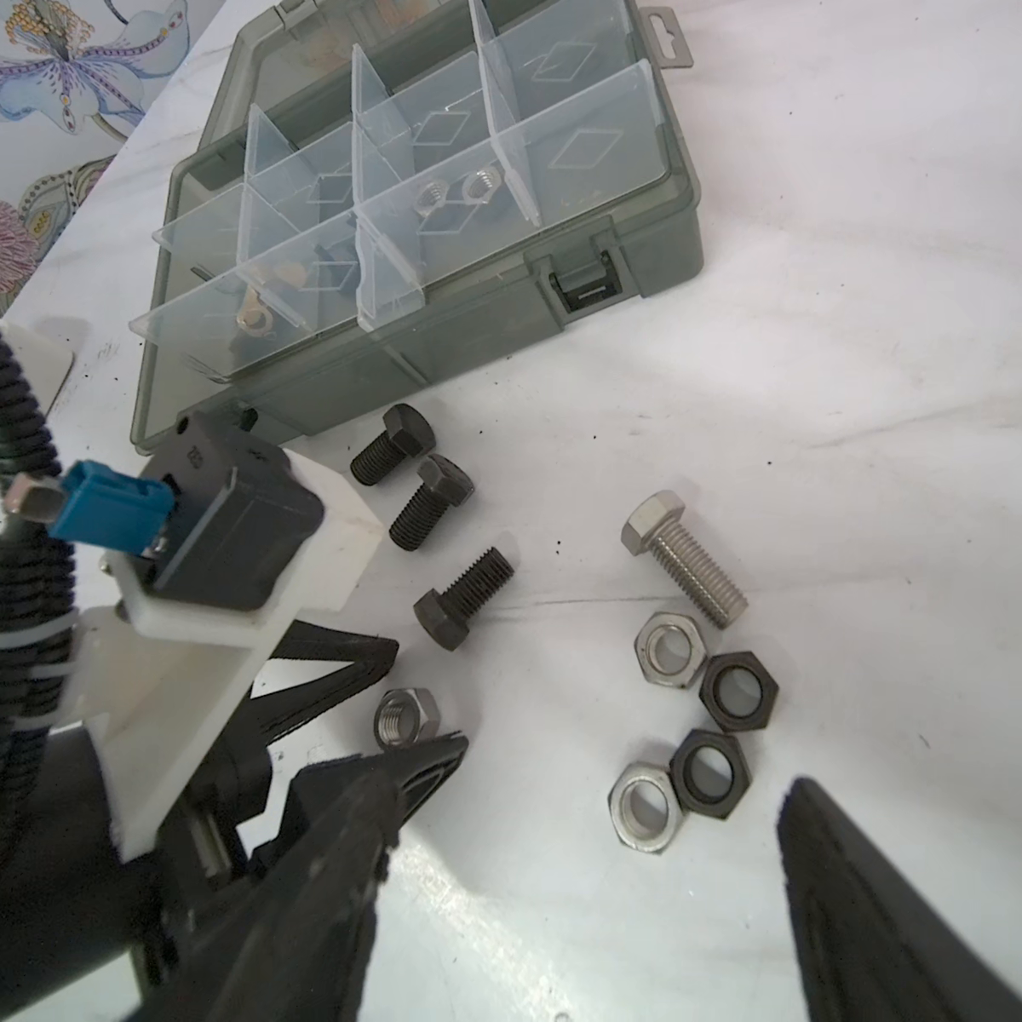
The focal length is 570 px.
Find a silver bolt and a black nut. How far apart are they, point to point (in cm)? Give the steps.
Silver bolt: at (653, 530), depth ≈ 21.0 cm
Black nut: at (727, 665), depth ≈ 19.3 cm
Difference in the image plane ≈ 4.7 cm
Depth difference = 21.0 − 19.3 = 1.7 cm
Distance = √(difference in the image plane² + depth difference²) = √(4.7² + 1.7²) = 5.0 cm
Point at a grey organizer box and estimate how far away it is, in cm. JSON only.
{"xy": [426, 193], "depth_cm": 26.7}
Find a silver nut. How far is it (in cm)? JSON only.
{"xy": [641, 832], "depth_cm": 19.2}
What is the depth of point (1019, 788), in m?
0.168
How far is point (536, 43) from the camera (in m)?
0.279
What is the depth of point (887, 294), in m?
0.229
